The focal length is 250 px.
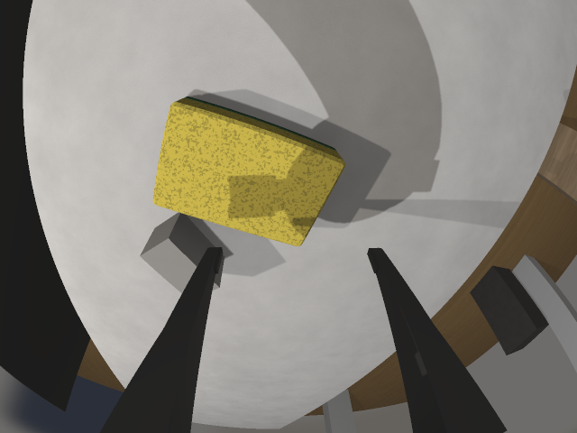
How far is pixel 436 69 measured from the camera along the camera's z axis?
0.135m

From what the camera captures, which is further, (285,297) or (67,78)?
(285,297)

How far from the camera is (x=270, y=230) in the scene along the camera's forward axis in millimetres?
166

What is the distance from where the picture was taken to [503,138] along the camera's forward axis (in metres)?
0.164

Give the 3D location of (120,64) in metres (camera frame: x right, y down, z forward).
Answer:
(-0.108, -0.098, 0.118)

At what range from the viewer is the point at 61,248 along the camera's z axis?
0.193m

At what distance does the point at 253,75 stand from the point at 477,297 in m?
2.328

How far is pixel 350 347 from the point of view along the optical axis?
1.076 ft

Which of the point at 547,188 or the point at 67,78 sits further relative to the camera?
the point at 547,188

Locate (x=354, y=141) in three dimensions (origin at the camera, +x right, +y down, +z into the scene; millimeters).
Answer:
(45, -51, 163)

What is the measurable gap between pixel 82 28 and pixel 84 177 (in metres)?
0.116

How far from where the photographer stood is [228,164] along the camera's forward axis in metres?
0.139

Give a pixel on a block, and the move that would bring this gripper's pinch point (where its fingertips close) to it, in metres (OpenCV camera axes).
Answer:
(178,251), offset (-0.079, 0.005, 0.024)

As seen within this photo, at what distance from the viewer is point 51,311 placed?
0.490 m

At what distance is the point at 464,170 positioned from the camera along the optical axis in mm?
181

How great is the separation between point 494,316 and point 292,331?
6.786 feet

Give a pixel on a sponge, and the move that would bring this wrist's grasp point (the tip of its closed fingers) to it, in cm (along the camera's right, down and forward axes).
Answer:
(243,171), offset (-3.0, -4.4, 0.6)

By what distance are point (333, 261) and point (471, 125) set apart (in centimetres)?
16.9

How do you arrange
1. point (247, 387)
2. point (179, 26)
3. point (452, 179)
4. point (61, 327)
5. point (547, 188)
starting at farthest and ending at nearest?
point (547, 188)
point (61, 327)
point (247, 387)
point (452, 179)
point (179, 26)
